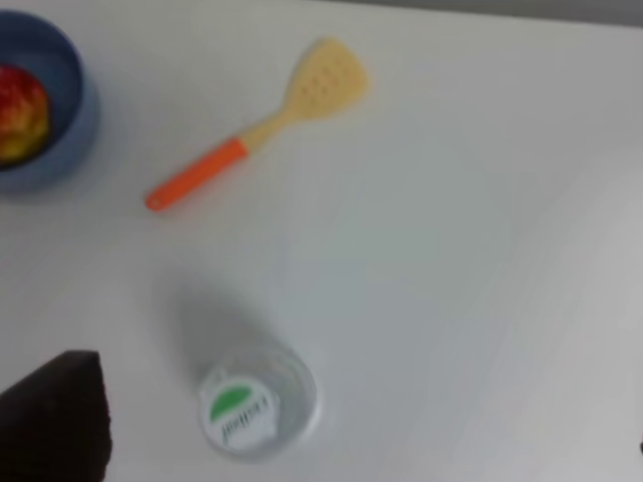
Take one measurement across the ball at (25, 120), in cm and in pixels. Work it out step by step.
Real size ≈ 5.6 cm
Opposite edges: (25, 72), (25, 158)
Size in the image = 158 − 72 = 86 px
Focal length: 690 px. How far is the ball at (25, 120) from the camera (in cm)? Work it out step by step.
Distance from the camera = focal length × real size / size in the image = 690 × 5.6 / 86 = 44.9 cm
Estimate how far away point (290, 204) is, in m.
0.49
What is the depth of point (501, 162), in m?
0.51
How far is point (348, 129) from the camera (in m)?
0.51
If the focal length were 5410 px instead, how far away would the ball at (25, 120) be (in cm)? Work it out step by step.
Distance from the camera = focal length × real size / size in the image = 5410 × 5.6 / 86 = 352.3 cm
